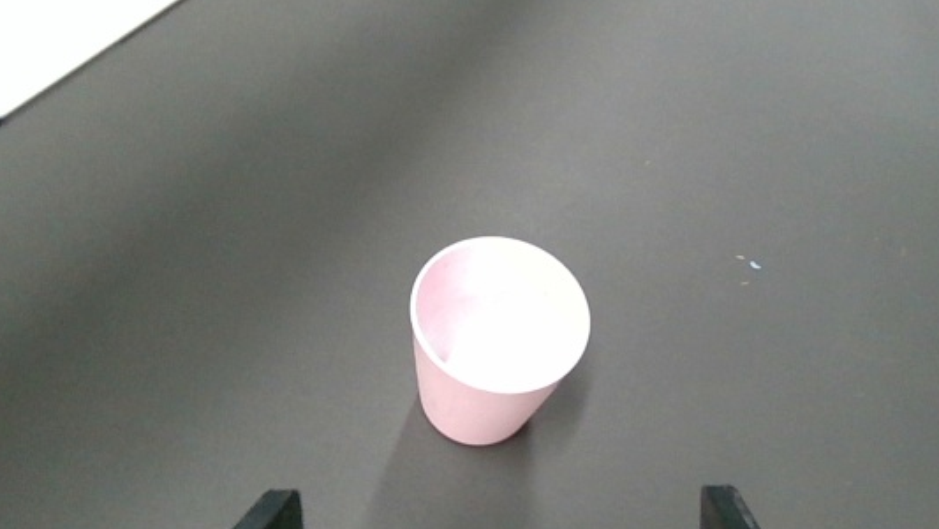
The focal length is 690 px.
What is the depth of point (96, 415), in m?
0.304
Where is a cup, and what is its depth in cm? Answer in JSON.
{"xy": [495, 341], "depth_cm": 34.6}
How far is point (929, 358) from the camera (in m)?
0.435
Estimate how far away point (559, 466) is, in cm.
33.9
